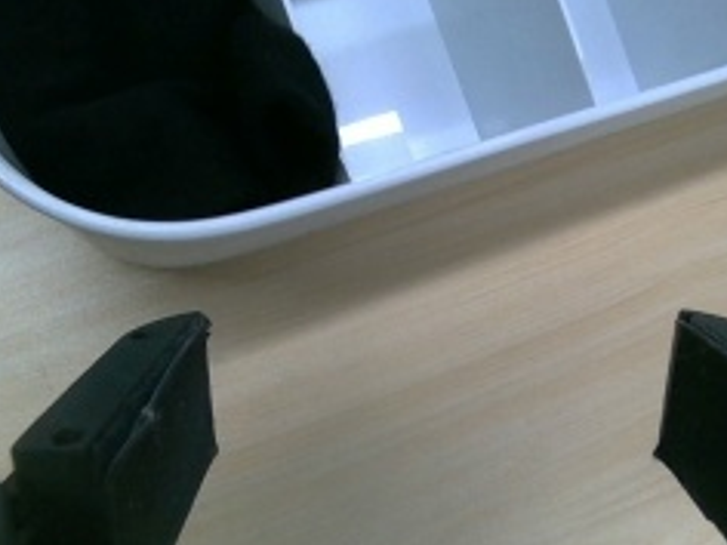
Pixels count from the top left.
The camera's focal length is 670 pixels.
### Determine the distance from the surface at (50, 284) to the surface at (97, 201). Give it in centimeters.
5.6

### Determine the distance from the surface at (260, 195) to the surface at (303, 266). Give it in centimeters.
5.7

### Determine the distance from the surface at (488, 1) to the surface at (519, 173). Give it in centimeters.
5.4

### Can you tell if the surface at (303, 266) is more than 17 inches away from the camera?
No.

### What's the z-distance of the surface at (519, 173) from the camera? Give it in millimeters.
210

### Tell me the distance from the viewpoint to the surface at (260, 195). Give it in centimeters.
13.1

